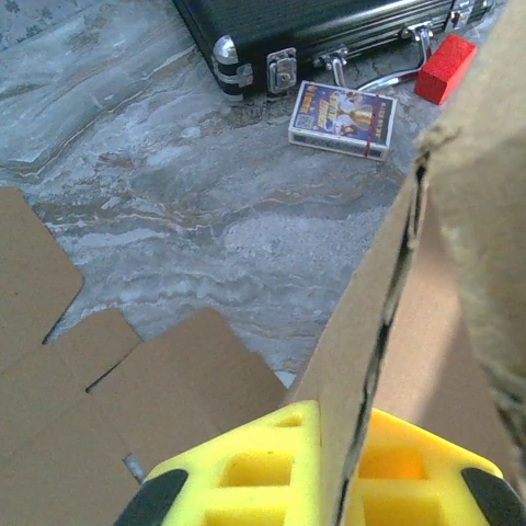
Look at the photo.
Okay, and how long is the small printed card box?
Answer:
approximately 87 millimetres
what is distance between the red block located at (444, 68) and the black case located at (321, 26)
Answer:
approximately 119 millimetres
